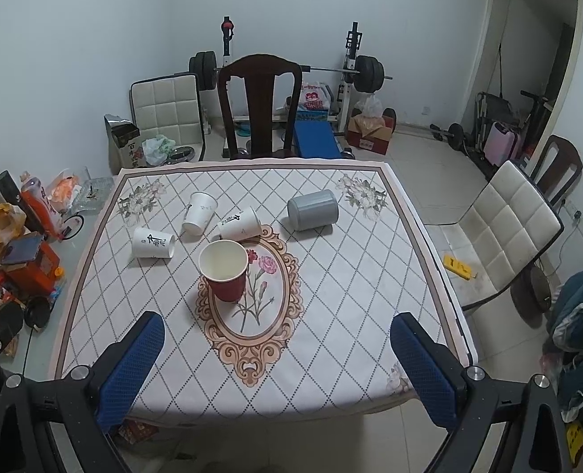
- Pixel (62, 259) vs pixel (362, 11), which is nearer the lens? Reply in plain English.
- I'd say pixel (62, 259).
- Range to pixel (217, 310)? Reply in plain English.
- Around 515 mm.
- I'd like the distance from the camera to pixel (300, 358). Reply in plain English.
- 466 mm.
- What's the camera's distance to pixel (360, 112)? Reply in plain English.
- Somewhere near 2202 mm.
